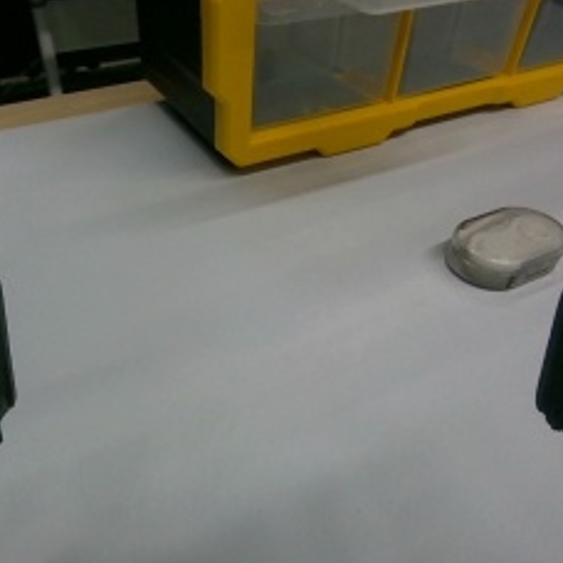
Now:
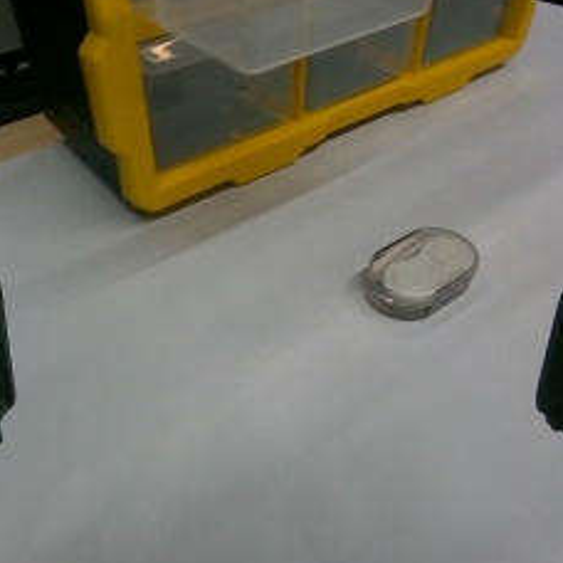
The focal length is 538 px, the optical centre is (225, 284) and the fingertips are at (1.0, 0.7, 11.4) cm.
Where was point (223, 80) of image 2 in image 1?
[317, 61]
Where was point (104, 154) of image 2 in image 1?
[204, 101]
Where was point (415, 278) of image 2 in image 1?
[501, 248]
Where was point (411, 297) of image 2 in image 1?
[495, 264]
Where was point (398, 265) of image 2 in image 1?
[485, 235]
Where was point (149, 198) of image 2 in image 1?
[239, 151]
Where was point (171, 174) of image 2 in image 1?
[263, 132]
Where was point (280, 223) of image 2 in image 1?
[363, 193]
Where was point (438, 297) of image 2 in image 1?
[523, 269]
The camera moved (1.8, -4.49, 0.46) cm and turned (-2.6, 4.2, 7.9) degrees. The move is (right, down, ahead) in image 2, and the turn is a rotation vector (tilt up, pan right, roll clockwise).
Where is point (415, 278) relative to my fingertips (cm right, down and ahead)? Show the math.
Match in image 1: (501, 248)
Lens distortion: small
Corrected for the turn = (501, 248) rotated by (2.6, -4.2, -7.9) degrees = (445, 191)
Disparity in y = 191 - 278 = -87 px
Pixels from centre = 191 - 284 = -93 px
Depth = (focal length * move down - pixels from centre * move ahead) / disparity = (538 * (-4.49) - (-93) * 0.46) / (-87) = (-2415.62 - (-42.78)) / (-87) = -2372.84 / (-87) = 27.3 cm
Right of the camera = (x - centre x) * depth / focal length = (415 - 225) * 27.3 / 538 = 9.6 cm
Down from the camera = (y - centre y) * depth / focal length = (278 - 284) * 27.3 / 538 = -0.3 cm
From the fingertips = (right, down, depth) - fingertips = (9.6, -0.3, 27.3) - (1.0, 0.7, 11.4) = (8.6, -1.0, 15.9) cm
Between the fingers? no
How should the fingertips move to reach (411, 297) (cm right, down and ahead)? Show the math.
Match in image 1: (495, 264)
Lens distortion: small
Corrected for the turn = (495, 264) rotated by (2.6, -4.2, -7.9) degrees = (442, 207)
Disparity in y = 207 - 297 = -90 px
Pixels from centre = 207 - 284 = -77 px
Depth = (focal length * move down - pixels from centre * move ahead) / disparity = (538 * (-4.49) - (-77) * 0.46) / (-90) = (-2415.62 - (-35.42)) / (-90) = -2380.2 / (-90) = 26.4 cm
Right of the camera = (x - centre x) * depth / focal length = (411 - 225) * 26.4 / 538 = 9.1 cm
Down from the camera = (y - centre y) * depth / focal length = (297 - 284) * 26.4 / 538 = 0.6 cm
From the fingertips = (right, down, depth) - fingertips = (9.1, 0.6, 26.4) - (1.0, 0.7, 11.4) = (8.1, -0.1, 15.0) cm
Between the fingers? no
